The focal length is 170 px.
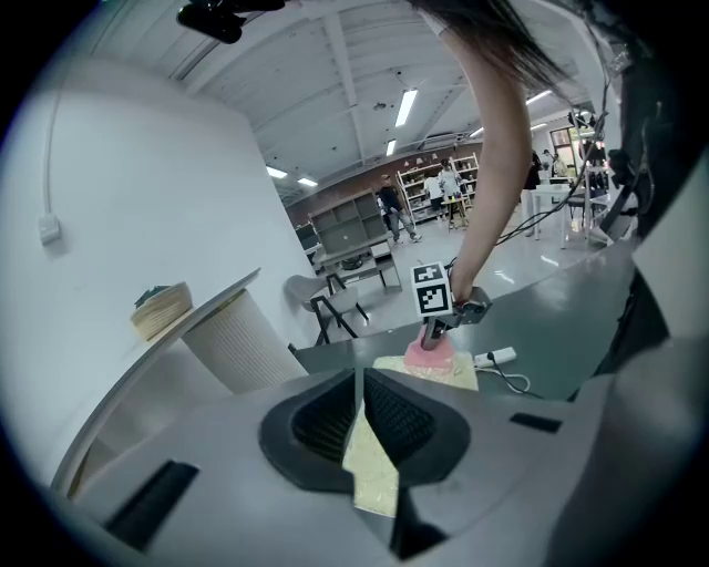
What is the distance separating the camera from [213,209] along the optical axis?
2.853ft

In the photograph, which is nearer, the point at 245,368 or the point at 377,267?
the point at 245,368

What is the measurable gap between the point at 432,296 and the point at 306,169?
16.811ft

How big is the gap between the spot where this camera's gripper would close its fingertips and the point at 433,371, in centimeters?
33.2

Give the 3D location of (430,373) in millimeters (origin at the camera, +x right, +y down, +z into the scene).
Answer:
(173, 209, 345)

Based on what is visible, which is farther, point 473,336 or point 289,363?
point 473,336

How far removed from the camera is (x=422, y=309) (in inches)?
11.50

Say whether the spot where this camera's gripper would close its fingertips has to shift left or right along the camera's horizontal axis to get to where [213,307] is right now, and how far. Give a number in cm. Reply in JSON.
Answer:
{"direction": "left", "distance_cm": 35.9}

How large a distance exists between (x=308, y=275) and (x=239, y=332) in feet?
5.149

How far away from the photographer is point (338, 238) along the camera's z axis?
226.2 cm

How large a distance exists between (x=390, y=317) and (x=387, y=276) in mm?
1022

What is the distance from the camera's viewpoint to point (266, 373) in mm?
501

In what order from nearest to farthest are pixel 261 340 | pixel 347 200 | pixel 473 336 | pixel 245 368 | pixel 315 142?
1. pixel 245 368
2. pixel 261 340
3. pixel 473 336
4. pixel 347 200
5. pixel 315 142

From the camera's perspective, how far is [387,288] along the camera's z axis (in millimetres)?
2317

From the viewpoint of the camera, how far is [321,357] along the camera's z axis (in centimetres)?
113.9

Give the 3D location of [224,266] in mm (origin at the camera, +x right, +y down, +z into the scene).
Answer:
(-837, -117, 897)

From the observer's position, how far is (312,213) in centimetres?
210.7

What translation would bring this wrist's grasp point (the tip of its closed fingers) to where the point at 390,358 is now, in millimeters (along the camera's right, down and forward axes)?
(85, 148, 319)

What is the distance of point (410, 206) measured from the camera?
198.38 inches

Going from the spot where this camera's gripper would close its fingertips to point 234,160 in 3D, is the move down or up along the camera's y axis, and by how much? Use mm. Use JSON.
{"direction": "up", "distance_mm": 1189}

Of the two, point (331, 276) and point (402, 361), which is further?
point (331, 276)

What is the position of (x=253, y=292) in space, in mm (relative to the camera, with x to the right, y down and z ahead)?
(-739, 59, 1087)

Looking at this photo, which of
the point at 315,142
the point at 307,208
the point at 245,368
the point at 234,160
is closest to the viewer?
the point at 245,368

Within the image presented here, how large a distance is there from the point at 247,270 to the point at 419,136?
5.717 metres

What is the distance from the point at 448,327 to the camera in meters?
0.336

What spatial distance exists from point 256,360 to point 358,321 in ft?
4.827

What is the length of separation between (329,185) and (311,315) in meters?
4.823
